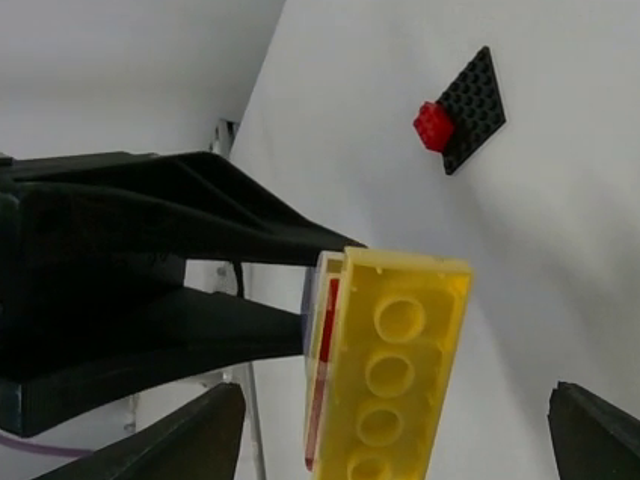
(1) A hand reaching in from which edge of the photo is more likely to knock the red stud, left or right? Answer in JSON.
Solution: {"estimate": "right"}
(2) Drag the red stud horizontally toward the nearest side edge of the frame. Which of its sides is at the back, right or left? Answer in JSON.
Solution: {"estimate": "left"}
(3) If the red stud were picked up and set down right beside the yellow brick at (384,402), would it have moved mostly away from the camera or toward the camera? Answer in JSON.
Solution: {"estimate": "toward the camera"}
